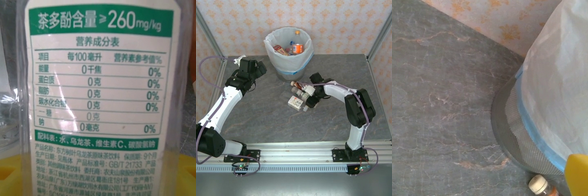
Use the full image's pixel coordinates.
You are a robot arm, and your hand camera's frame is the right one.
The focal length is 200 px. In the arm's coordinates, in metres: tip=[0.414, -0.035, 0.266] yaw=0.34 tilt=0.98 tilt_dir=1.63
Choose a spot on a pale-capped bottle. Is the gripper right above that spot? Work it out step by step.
Pale-capped bottle: at (541, 187)
Where the gripper would land: (407, 181)
Error right in the picture ≈ 0.225 m
Error up in the picture ≈ -0.008 m
Picture right, in the arm's axes = (cos(yaw), sin(yaw)) = (cos(0.34), sin(0.34)) = (0.943, 0.333)
Picture up, in the arm's axes = (-sin(yaw), cos(yaw)) = (-0.333, 0.943)
Move = error right * picture right + error up * picture up = 0.225 * (0.943, 0.333) + (-0.008) * (-0.333, 0.943) = (0.215, 0.067) m
New position = tip + move = (0.414, -0.035) + (0.215, 0.067) = (0.629, 0.032) m
Length of the move = sqrt(0.215^2 + 0.067^2) = 0.225 m
Lined up (within 0.02 m)? 0.225 >= 0.02, so no
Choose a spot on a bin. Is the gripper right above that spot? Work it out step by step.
Bin: at (518, 135)
Where the gripper would land: (407, 181)
Error right in the picture ≈ 0.158 m
Error up in the picture ≈ 0.069 m
Picture right, in the arm's axes = (cos(yaw), sin(yaw)) = (cos(0.34), sin(0.34)) = (0.943, 0.333)
Picture up, in the arm's axes = (-sin(yaw), cos(yaw)) = (-0.333, 0.943)
Move = error right * picture right + error up * picture up = 0.158 * (0.943, 0.333) + 0.069 * (-0.333, 0.943) = (0.126, 0.118) m
New position = tip + move = (0.414, -0.035) + (0.126, 0.118) = (0.540, 0.083) m
Length of the move = sqrt(0.126^2 + 0.118^2) = 0.173 m
Lined up (within 0.02 m)? 0.173 >= 0.02, so no
